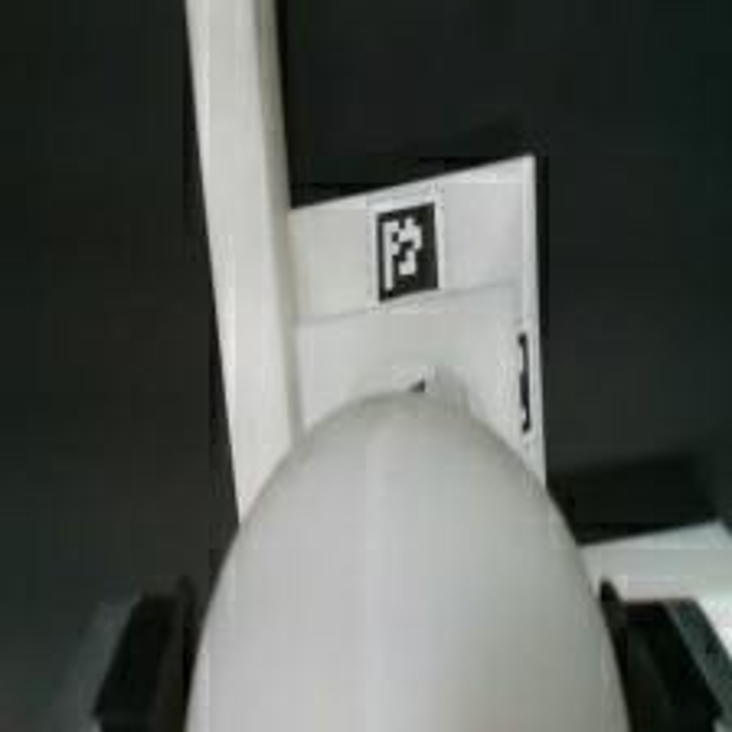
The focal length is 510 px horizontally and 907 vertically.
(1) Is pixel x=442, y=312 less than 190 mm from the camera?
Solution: yes
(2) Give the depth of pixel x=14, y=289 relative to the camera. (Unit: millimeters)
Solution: 203 mm
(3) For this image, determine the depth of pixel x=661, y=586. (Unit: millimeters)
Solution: 175 mm
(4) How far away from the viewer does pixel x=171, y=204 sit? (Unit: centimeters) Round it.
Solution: 20 cm
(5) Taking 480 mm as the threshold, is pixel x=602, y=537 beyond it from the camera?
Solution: no
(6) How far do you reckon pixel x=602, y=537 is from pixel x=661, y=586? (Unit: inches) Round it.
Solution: 1 in
